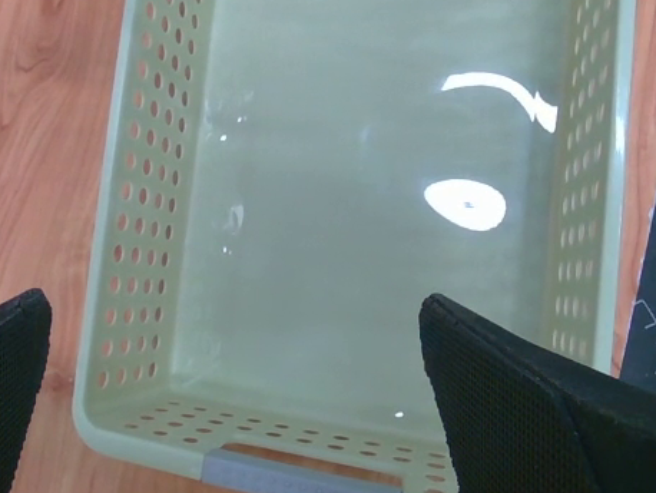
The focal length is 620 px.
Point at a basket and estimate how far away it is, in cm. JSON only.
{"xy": [365, 141], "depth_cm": 33.0}
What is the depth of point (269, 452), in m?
0.321
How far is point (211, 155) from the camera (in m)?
0.358
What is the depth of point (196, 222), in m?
0.357
